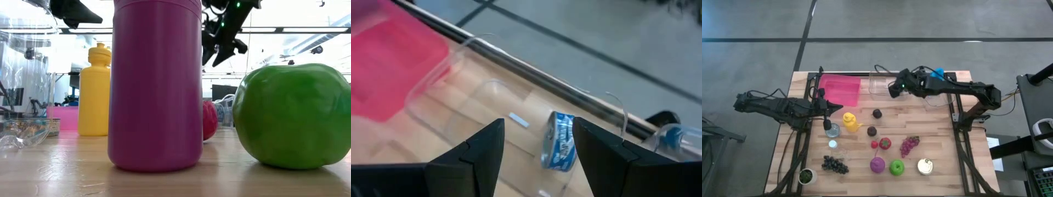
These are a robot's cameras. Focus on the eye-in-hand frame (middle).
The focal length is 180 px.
Prompt: Need to know: does aligning with the blue-labelled can at [559, 147] require a leftward move of the jaws?
Response: no

Prompt: How much up-down offset separates the blue-labelled can at [559, 147] from the TCP's approach line in the tool frame? Answer in mm. Positive means up.
Response: -84

Prompt: Give the depth of the blue-labelled can at [559, 147] relative to the camera. Answer in mm.
Response: 226

